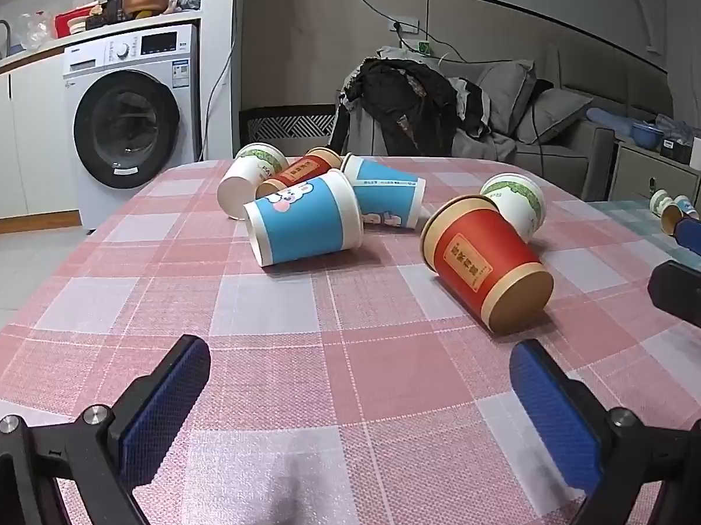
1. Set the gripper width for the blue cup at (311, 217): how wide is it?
5.9 centimeters
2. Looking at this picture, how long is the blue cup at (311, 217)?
8.8 centimeters
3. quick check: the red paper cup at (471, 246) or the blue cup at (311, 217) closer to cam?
the red paper cup
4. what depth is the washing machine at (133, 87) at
111.3 centimeters
